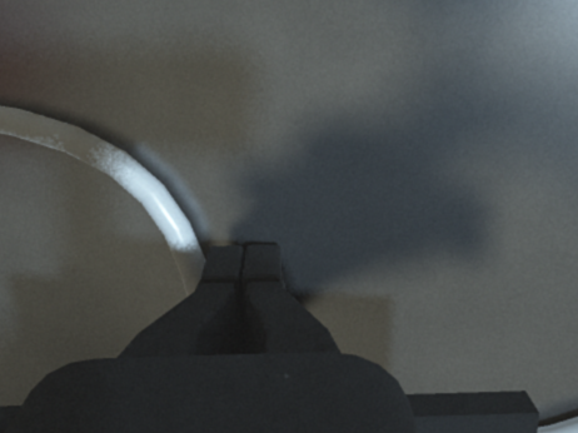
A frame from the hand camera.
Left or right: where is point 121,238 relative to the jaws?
left
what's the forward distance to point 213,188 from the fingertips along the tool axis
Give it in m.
0.006 meters
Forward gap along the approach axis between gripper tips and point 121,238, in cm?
1.4 centimeters
